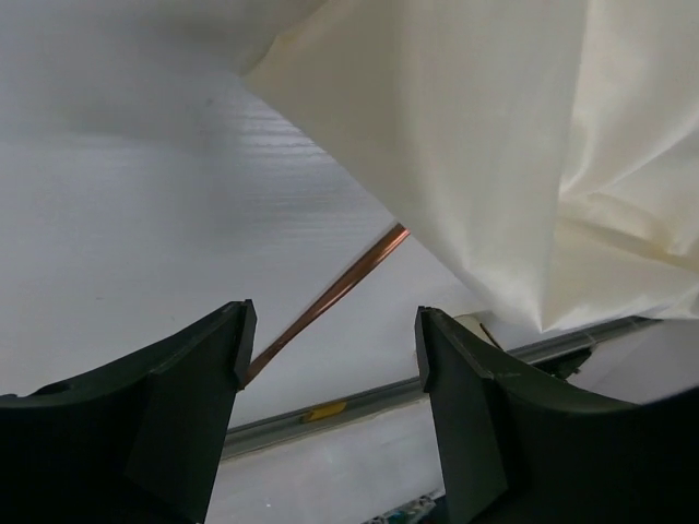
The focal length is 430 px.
From the camera, point (165, 217) is more distant than point (498, 486) by 0.108 meters.
The camera is separated from point (228, 376) by 0.129 meters.
From point (228, 376) to point (165, 217) it is 0.083 meters.
Point (355, 463) and point (661, 34) differ in depth, and the closer of them is point (661, 34).
A straight line from point (117, 227) to point (498, 486) would be 0.164 meters long.
For point (117, 227) versus point (237, 326), closer to the camera is point (237, 326).
The actual distance between point (237, 326) and point (661, 34) is close to 0.247 meters.
